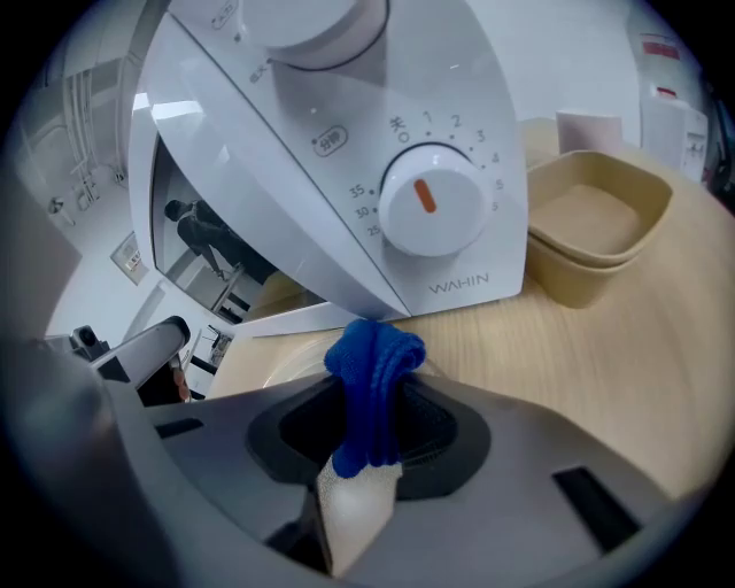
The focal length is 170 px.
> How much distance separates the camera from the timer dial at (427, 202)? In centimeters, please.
4.8 cm
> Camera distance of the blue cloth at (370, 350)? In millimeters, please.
96 mm
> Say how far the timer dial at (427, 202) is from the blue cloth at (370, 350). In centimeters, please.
7.9 cm
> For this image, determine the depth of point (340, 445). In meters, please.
0.082 m
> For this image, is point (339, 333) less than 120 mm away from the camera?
Nope
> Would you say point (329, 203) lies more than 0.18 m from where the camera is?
Nope
